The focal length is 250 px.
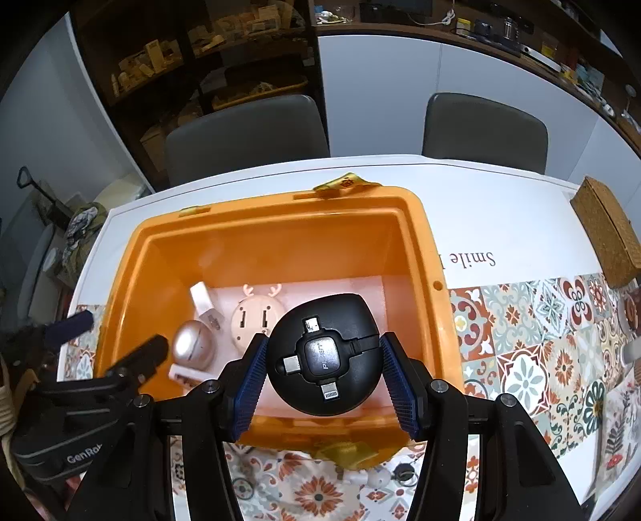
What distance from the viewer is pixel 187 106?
0.78 meters

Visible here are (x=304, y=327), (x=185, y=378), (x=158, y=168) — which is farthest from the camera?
(x=158, y=168)

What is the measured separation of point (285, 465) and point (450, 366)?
220mm

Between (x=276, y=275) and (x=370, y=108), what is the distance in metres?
0.70

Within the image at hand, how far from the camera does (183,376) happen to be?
22.2 cm

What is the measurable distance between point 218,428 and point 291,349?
49mm

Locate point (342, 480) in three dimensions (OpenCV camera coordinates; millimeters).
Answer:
(20, 225, 203)

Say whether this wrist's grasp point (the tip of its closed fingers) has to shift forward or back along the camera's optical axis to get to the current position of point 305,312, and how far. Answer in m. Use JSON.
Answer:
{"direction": "back", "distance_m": 0.018}

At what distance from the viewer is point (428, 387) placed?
0.245ft

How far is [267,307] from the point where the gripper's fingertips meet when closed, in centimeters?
14.4

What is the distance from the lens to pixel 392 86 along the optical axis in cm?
60.0

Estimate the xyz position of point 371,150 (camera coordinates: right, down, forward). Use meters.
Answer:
(0.177, -0.466, 0.820)

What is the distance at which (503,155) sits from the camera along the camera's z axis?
41.7 cm

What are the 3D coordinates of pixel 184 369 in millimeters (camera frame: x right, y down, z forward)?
(-153, 103, 227)

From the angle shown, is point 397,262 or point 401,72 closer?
point 397,262

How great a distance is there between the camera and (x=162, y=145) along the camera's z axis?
816 millimetres

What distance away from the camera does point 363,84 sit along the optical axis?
597mm

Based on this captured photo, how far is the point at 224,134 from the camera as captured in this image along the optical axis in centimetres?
44.4

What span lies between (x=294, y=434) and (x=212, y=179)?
0.51 metres

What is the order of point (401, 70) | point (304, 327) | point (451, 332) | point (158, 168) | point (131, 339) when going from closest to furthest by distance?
point (304, 327)
point (451, 332)
point (131, 339)
point (401, 70)
point (158, 168)

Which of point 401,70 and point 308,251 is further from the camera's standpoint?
point 401,70

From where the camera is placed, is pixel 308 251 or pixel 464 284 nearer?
pixel 308 251

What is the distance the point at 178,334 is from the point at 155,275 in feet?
0.24

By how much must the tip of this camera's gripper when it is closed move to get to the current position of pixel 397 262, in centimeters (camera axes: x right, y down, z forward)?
(6.5, -4.9, 8.8)

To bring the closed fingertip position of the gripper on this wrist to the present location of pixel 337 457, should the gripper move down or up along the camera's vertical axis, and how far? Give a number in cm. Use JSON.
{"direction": "down", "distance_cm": 5.6}

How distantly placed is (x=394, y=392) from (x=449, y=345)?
64 millimetres

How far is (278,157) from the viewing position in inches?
19.22
